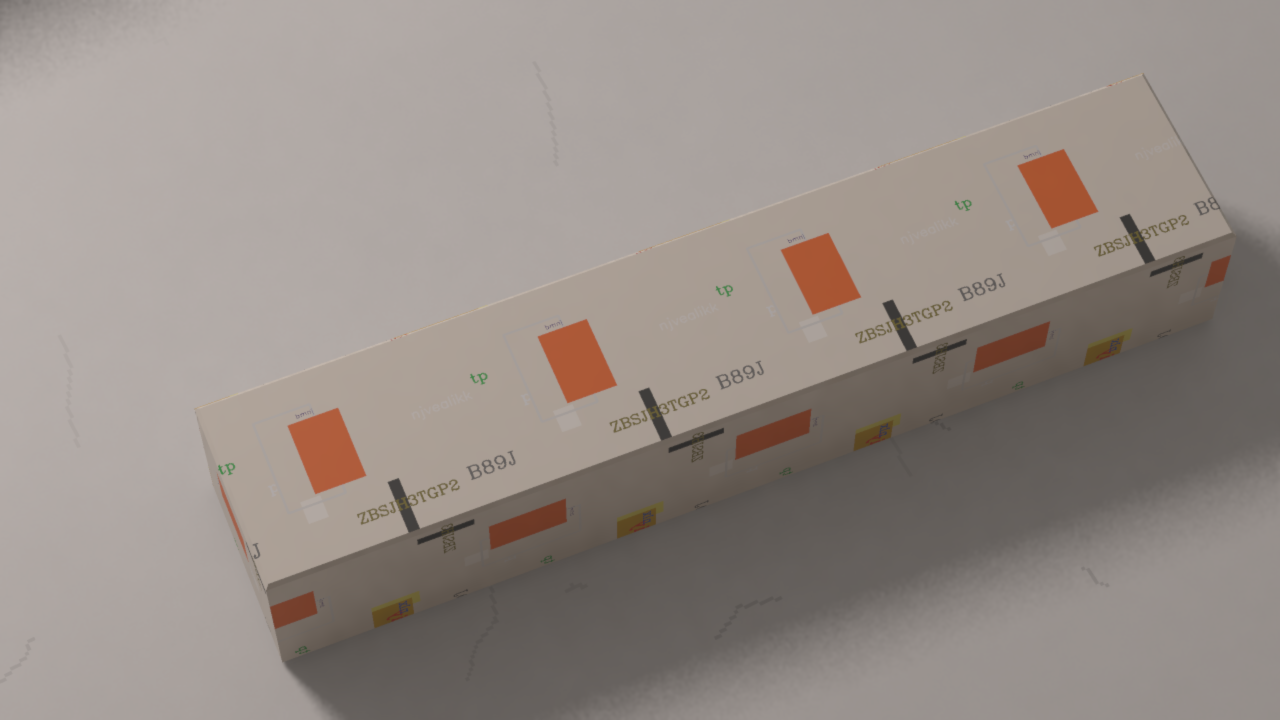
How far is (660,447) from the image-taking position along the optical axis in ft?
2.164

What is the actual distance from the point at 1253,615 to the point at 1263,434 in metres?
0.040

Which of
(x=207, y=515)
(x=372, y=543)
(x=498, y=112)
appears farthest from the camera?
(x=498, y=112)

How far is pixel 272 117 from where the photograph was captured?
0.735 m

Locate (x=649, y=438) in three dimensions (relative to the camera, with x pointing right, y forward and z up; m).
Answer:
(0.002, 0.659, -0.015)

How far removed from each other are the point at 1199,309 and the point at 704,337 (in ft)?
0.352

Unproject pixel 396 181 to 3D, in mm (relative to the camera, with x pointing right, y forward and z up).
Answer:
(-51, 728, 38)

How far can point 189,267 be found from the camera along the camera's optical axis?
2.355ft

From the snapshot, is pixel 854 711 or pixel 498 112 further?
pixel 498 112

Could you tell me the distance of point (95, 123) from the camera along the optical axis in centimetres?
73.5

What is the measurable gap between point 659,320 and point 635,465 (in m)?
0.030

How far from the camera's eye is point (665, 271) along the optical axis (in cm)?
67.7

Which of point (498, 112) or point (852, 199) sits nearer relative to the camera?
point (852, 199)

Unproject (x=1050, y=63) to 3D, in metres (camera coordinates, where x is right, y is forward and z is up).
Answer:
(0.088, 0.742, 0.064)

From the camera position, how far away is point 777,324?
0.671 metres

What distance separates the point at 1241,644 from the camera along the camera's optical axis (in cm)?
67.7

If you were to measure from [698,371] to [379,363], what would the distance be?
62 mm

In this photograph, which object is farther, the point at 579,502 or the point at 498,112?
the point at 498,112

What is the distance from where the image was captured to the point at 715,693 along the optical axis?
67.2 centimetres

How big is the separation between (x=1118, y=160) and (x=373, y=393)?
0.156 metres

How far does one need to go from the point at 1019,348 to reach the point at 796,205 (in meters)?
0.053

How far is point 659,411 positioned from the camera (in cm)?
66.2

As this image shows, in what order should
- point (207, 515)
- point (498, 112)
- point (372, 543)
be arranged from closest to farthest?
point (372, 543), point (207, 515), point (498, 112)
